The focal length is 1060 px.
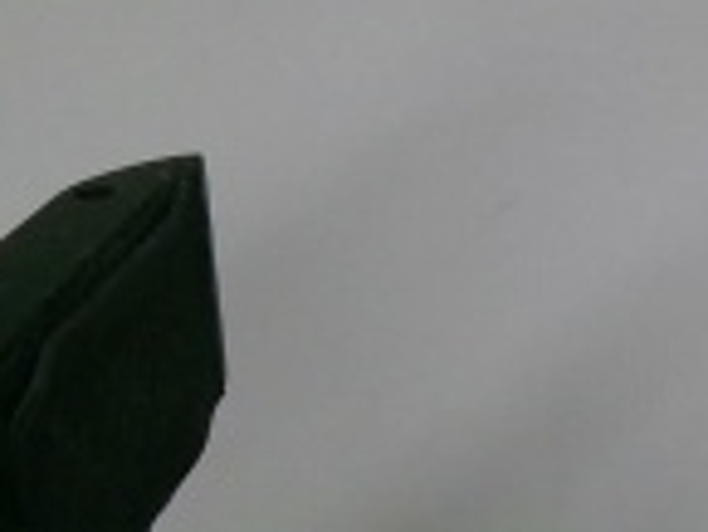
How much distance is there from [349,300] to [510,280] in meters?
0.03

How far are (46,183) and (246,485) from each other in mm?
72

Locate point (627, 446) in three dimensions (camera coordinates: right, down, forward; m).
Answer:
(0.052, 0.034, 0.197)

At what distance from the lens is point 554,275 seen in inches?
8.37

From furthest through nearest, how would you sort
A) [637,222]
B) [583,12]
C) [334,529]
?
[583,12] → [637,222] → [334,529]

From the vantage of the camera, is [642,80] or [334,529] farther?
[642,80]

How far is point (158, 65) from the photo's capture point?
23.2 centimetres

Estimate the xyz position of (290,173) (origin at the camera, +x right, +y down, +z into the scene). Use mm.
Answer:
(-12, -19, 222)

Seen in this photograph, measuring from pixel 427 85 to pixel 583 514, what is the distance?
9.8 centimetres

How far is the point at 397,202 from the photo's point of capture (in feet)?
0.72

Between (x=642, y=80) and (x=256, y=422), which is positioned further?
(x=642, y=80)

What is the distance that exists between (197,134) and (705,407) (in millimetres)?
116

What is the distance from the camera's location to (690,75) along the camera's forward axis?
0.769 feet

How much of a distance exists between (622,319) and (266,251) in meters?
0.07

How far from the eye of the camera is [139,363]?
0.295 ft

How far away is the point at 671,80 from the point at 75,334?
0.604 feet

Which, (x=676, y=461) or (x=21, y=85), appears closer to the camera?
(x=676, y=461)

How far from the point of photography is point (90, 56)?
0.23 metres

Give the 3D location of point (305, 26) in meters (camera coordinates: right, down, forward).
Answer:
(-0.010, -0.053, 0.238)

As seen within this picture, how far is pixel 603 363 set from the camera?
20.5cm

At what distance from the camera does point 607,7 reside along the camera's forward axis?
0.24 m

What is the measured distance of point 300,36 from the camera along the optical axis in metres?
0.24

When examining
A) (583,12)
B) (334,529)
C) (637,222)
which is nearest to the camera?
(334,529)
